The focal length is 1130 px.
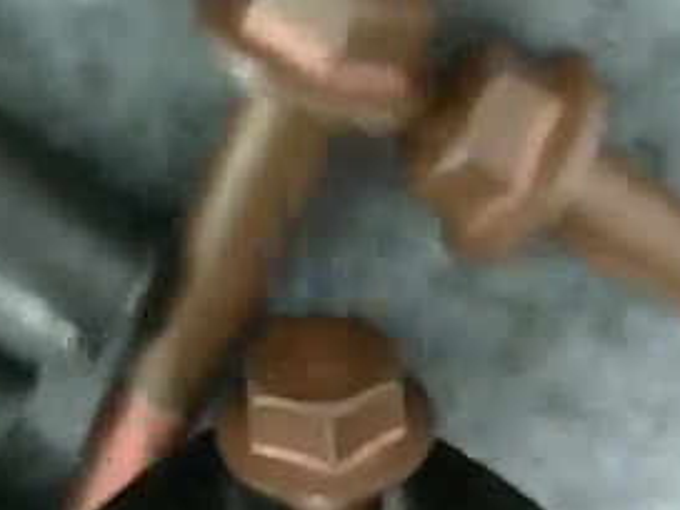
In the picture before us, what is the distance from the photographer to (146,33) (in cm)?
10.2

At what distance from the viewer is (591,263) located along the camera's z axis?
10.3 centimetres

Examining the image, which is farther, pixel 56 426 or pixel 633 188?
pixel 56 426

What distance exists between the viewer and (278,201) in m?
0.099

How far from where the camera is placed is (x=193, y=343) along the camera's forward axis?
106mm

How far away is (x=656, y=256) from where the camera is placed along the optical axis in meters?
0.100

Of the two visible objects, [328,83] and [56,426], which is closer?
[328,83]

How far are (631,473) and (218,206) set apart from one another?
5.9 cm

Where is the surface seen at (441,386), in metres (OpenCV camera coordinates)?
(0.011, 0.014, 0.121)

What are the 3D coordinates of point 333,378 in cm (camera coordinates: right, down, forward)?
(-0.1, 1.1, 10.2)

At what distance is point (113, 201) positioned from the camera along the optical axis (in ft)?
0.328

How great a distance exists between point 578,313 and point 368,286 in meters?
0.022

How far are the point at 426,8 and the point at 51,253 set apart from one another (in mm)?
37

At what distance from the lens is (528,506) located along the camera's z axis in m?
0.106

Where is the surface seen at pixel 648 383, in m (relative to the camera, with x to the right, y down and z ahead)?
(0.033, 0.014, 0.120)

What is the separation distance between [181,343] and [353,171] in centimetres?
2.3

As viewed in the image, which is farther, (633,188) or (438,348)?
(438,348)

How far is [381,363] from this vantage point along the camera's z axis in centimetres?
10.4

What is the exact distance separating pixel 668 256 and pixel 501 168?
20 mm

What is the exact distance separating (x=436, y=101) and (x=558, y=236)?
1.7cm

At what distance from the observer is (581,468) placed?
4.96 inches
